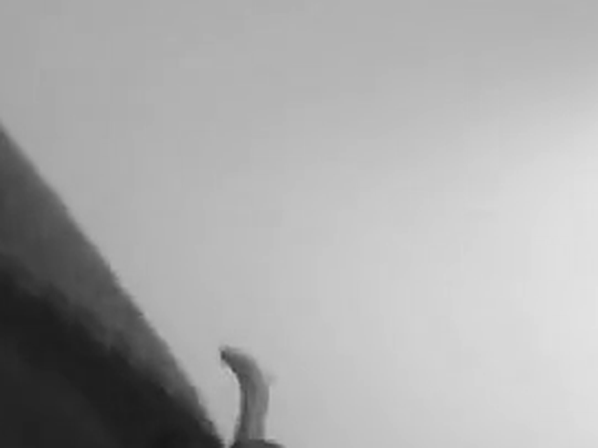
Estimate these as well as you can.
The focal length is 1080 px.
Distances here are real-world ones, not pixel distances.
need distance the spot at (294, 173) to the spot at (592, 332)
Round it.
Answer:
Roughly 7in
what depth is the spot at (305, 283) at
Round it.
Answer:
Roughly 18in
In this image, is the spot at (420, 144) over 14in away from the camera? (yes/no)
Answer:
Yes
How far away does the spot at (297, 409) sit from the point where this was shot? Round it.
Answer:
Roughly 17in
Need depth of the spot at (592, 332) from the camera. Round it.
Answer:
Roughly 21in
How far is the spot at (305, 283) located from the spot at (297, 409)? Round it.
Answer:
Roughly 2in
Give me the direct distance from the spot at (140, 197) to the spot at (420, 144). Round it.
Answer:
Roughly 6in
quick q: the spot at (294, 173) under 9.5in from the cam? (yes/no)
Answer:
No
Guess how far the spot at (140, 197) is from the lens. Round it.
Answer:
Roughly 17in
